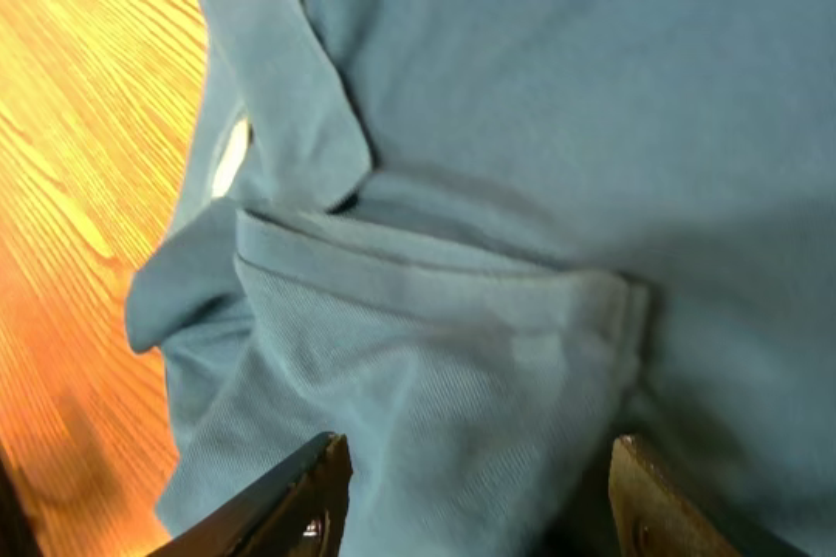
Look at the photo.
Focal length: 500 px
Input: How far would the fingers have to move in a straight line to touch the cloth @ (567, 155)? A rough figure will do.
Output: Something like 0.12 meters.
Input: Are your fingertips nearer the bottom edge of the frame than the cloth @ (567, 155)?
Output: Yes.
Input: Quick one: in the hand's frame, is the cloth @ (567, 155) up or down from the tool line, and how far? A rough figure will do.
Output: Go 0.04 meters up.
